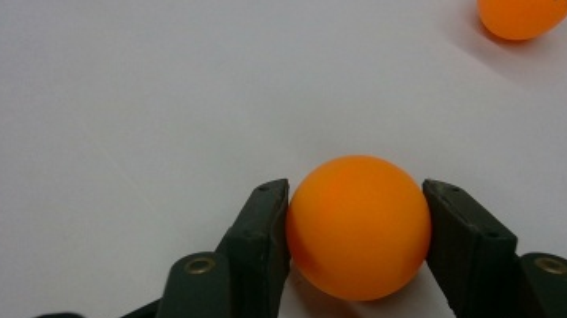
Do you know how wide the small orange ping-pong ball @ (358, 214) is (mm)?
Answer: 34
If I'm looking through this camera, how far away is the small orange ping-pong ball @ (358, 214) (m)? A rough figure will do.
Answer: 0.07
